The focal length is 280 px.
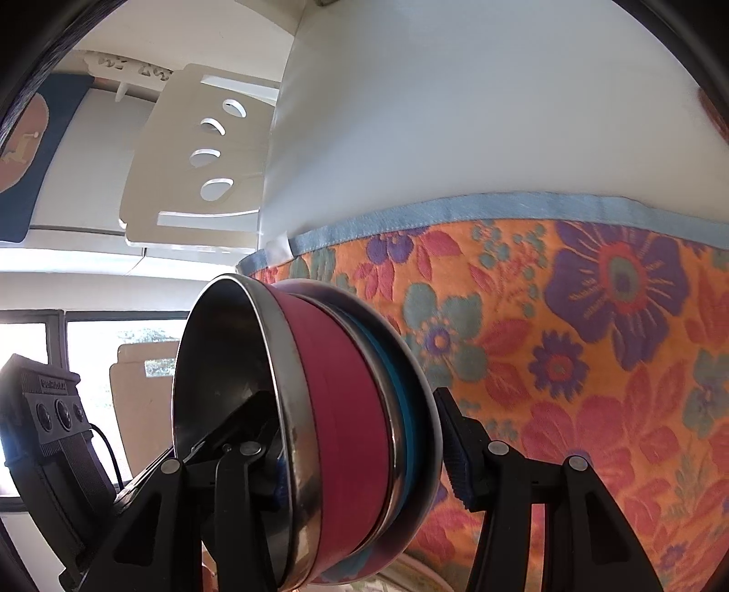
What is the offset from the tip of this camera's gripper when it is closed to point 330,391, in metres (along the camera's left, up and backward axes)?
(0.011, 0.018, 0.056)

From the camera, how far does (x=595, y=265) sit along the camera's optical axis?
0.127 m

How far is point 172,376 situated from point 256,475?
0.342m

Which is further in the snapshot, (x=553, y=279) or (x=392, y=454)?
(x=553, y=279)

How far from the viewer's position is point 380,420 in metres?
0.082

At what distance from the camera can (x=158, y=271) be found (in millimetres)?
769

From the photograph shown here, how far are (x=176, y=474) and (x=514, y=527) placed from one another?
94mm

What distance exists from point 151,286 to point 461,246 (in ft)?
4.596

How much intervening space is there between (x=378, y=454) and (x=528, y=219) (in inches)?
6.47

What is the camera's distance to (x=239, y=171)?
348 mm

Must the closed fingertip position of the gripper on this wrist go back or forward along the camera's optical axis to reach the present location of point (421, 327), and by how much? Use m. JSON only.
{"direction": "forward", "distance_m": 0.060}

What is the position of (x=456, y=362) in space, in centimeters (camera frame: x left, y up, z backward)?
(-5.8, -2.7, -17.6)

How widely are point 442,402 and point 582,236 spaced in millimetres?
137

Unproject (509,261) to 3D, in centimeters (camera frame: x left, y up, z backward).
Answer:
(-8.9, 3.7, -15.9)

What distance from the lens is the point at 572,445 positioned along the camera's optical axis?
13.1 centimetres

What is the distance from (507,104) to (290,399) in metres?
0.248

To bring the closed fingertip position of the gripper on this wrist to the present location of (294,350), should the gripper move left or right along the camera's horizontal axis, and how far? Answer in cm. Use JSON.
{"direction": "left", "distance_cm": 2.0}

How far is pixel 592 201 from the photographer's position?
127 mm

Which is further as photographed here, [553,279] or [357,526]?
[553,279]

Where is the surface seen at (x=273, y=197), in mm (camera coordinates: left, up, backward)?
(108, 142, -291)

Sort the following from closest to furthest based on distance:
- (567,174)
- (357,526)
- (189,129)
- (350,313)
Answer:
(357,526)
(350,313)
(567,174)
(189,129)

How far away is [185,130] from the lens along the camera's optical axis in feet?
0.925

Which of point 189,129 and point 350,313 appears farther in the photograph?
point 189,129

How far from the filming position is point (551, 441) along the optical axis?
0.457ft

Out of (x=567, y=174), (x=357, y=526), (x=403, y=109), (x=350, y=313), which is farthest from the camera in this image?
(x=403, y=109)

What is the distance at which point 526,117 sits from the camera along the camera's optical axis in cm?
14.6

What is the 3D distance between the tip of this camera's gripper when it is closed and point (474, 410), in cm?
8.2
